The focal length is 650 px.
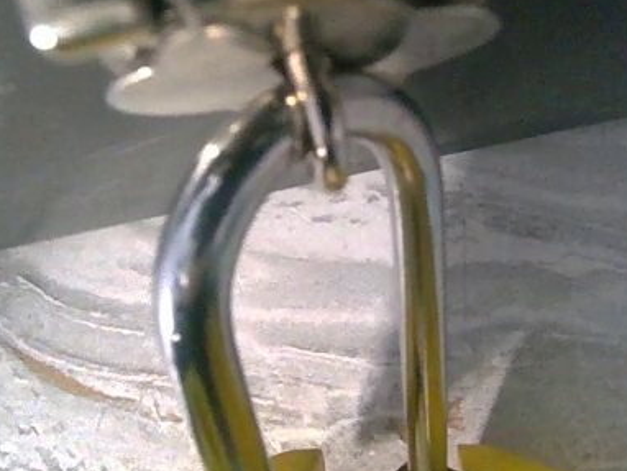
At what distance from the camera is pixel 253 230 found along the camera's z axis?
10.3 centimetres

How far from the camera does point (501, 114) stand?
85 millimetres

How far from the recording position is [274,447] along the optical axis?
100 millimetres

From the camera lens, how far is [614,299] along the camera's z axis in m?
0.090

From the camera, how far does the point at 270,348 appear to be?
0.101m

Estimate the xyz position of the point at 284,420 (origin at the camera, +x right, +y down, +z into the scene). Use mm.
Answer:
(-4, 29, 100)

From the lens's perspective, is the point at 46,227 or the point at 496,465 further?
the point at 46,227

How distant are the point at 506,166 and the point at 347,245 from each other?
0.088ft

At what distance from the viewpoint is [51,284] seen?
0.361 feet

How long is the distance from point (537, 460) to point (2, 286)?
0.091 metres

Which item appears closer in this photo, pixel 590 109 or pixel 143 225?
pixel 590 109

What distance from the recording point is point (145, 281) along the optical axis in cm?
10.6

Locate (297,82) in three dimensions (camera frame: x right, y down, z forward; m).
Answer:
(-0.001, -0.012, 0.050)

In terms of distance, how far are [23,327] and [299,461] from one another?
5.5 centimetres

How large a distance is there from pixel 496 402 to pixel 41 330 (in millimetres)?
74

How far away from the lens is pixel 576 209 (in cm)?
9.2

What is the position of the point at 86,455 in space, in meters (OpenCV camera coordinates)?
(-0.037, 0.036, 0.107)

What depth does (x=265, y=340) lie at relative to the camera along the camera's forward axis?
0.101 m

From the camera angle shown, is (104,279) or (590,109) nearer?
(590,109)

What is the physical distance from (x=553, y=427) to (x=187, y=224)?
0.223ft
